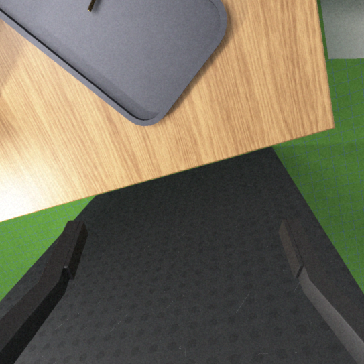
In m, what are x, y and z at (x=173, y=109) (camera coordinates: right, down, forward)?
(-0.010, -0.094, 0.363)

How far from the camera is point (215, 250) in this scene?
69.1cm

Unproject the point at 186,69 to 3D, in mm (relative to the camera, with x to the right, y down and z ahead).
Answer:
(5, -136, 340)

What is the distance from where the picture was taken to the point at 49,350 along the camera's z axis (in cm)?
57.1

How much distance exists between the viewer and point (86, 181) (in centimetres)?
42.1

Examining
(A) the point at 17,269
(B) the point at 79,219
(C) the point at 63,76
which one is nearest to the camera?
(C) the point at 63,76

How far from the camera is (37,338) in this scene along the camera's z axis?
2.020 ft

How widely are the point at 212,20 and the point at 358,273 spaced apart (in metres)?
1.56

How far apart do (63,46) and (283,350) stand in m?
0.51

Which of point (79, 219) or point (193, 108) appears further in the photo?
point (79, 219)

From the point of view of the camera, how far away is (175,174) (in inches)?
51.92

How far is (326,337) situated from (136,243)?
0.56 m

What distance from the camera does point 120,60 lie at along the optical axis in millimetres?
345

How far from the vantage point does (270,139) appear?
14.34 inches

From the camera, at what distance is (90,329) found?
586 millimetres

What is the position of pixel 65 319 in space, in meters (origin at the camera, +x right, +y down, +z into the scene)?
(-0.265, 0.313, 0.640)

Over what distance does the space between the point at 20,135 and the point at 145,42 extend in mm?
223

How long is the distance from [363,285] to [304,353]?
4.408ft

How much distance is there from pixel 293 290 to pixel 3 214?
20.26 inches

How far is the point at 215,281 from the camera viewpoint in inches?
23.35

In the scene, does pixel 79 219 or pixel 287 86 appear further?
pixel 79 219

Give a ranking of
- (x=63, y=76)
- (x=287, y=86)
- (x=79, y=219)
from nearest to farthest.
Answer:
(x=287, y=86) → (x=63, y=76) → (x=79, y=219)
